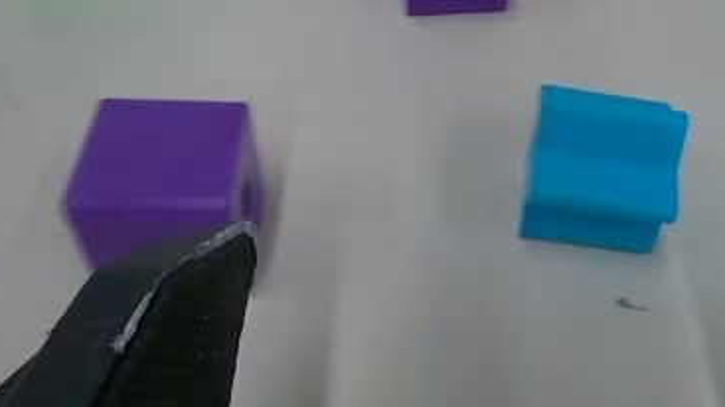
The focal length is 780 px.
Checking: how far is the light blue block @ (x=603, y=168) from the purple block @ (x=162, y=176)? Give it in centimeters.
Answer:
Roughly 8.7 cm.
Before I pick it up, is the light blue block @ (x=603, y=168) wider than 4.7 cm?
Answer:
No
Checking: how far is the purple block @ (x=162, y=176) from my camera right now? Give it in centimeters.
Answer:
The camera is 14.1 cm from the purple block @ (x=162, y=176).
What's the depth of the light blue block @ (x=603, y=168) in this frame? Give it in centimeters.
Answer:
I'd say 16.1 cm.
